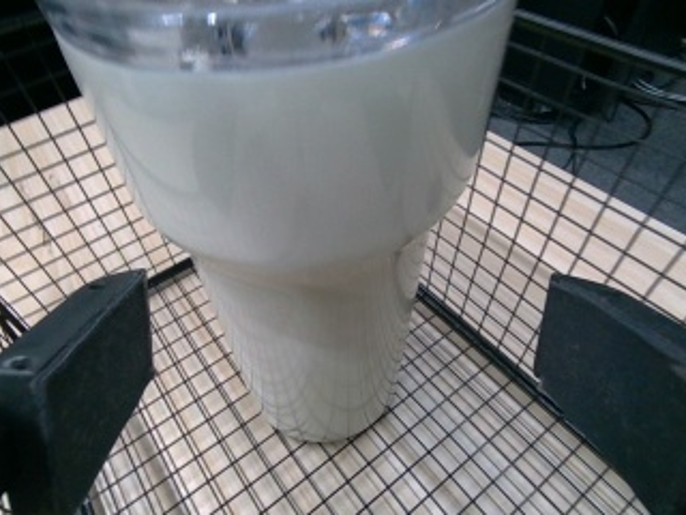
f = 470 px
I need to know which of the cup near [294, 215] and the spot at [667, 425] is farther from the camera. Return JSON.
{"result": "cup near [294, 215]"}
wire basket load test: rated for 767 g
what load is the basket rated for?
The basket is rated for 767 g.
The spot at [676, 486]: less than 10cm from camera? Return JSON.
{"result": true}
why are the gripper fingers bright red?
they're not red, they're black
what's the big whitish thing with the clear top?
a tumbler cup
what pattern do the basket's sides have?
They're a grid of thin wires with square openings.
